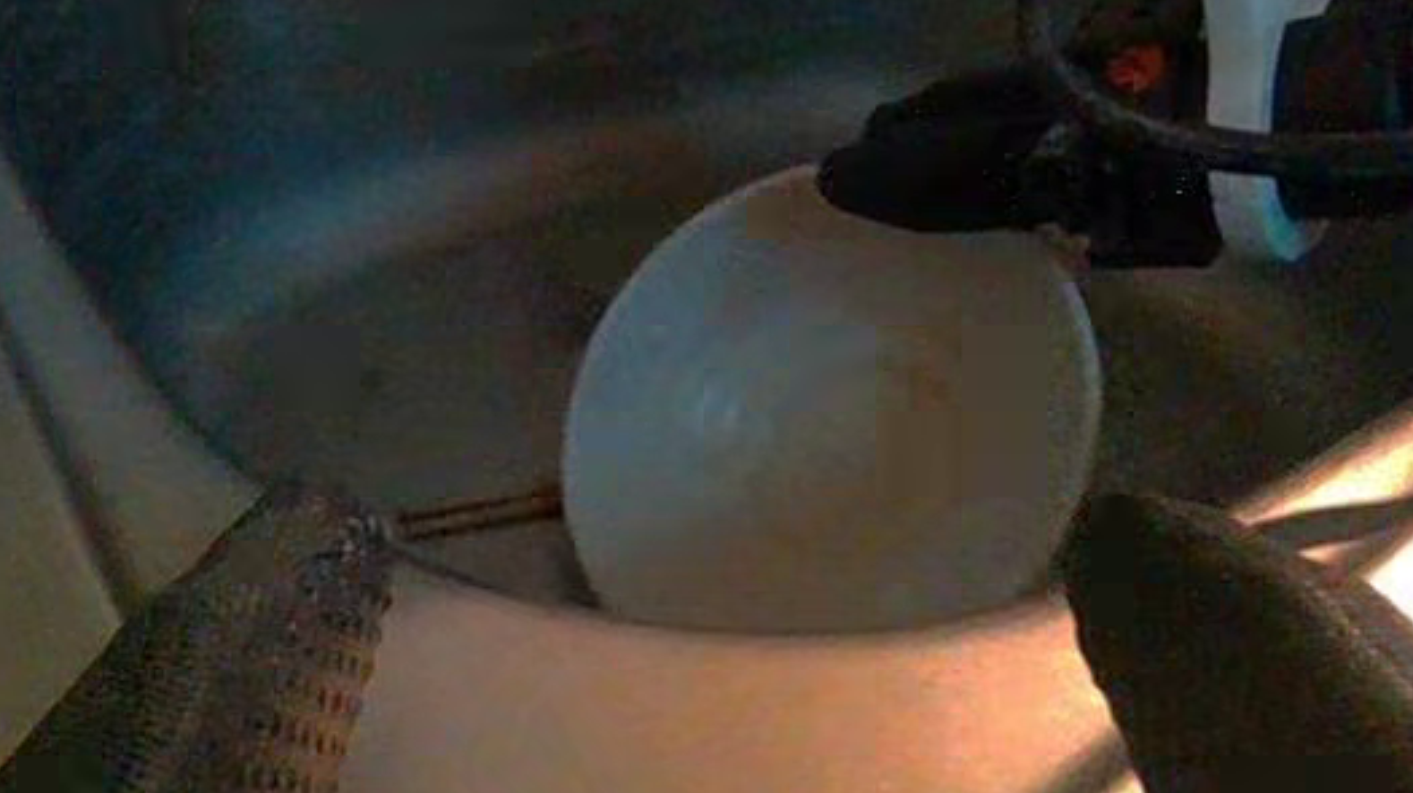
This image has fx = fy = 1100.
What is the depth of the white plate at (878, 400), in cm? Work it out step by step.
Physical size ≈ 15.7 cm
Edges: (570, 400), (1100, 400)
Apparent size = 1100 − 570 = 530 px
Distance = focal length × physical size / apparent size = 1100 × 15.7 / 530 = 32.6 cm
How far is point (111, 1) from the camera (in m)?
0.348
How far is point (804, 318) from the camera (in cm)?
33.6
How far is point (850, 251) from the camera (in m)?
0.327
